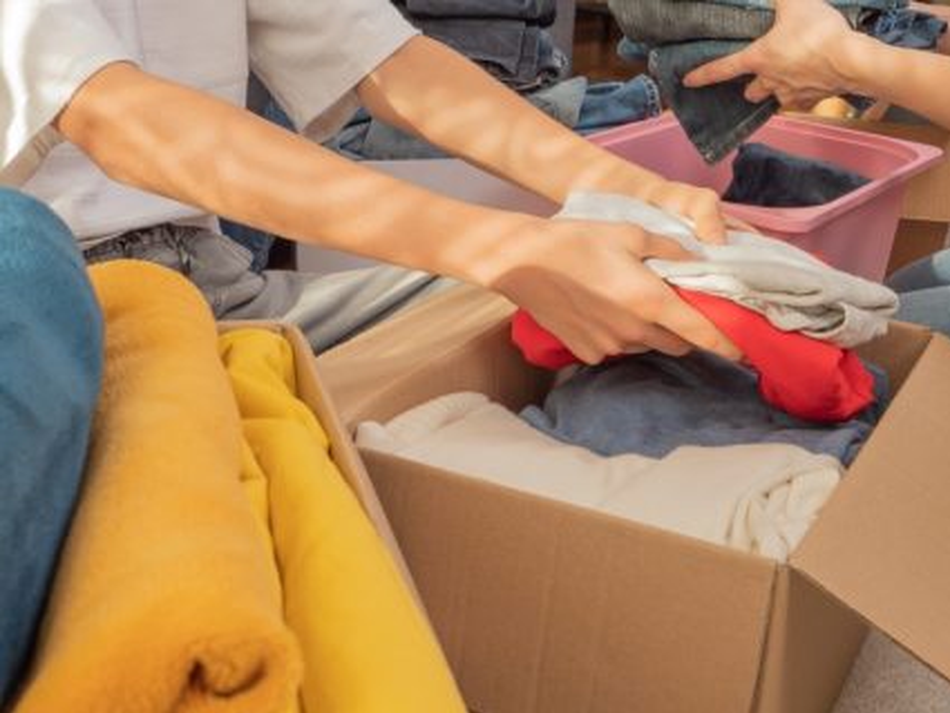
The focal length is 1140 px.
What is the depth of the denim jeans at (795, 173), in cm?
138.8
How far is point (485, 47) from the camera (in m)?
1.591
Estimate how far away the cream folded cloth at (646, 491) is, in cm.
68.9
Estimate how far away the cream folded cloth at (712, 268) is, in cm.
73.5
